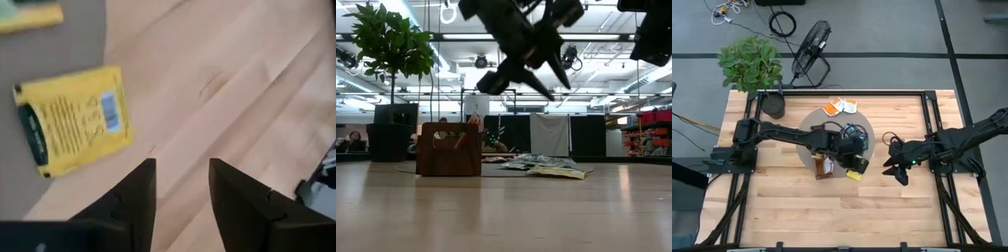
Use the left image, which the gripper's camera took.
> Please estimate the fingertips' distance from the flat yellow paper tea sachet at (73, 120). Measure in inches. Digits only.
4
